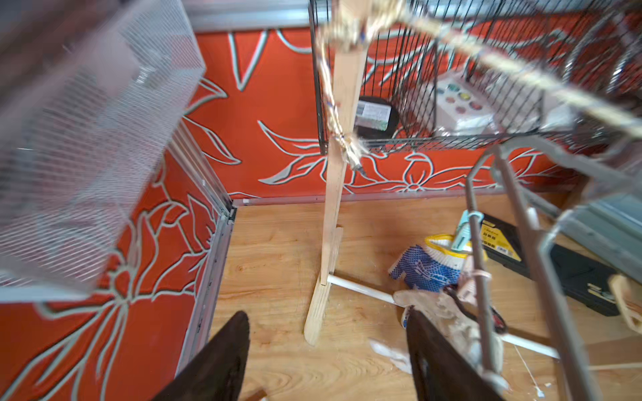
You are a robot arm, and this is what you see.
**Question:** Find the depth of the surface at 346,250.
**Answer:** 503mm

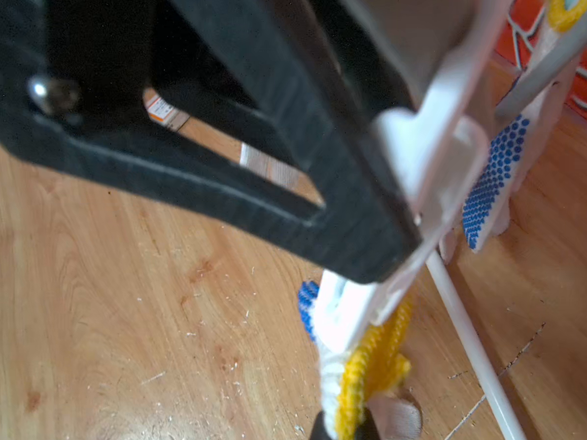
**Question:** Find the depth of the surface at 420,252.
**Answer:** 69mm

